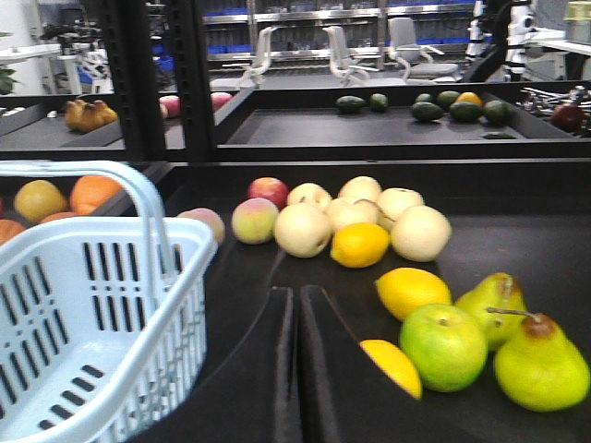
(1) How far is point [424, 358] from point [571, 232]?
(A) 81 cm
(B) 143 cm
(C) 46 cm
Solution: (C)
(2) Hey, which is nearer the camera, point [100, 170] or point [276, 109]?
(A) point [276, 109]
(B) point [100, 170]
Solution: (B)
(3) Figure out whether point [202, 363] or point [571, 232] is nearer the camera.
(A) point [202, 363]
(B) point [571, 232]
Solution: (A)
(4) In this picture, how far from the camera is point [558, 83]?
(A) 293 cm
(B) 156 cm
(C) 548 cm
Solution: (B)
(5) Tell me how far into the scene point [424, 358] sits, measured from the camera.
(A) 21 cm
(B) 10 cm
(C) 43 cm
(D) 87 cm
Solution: (C)
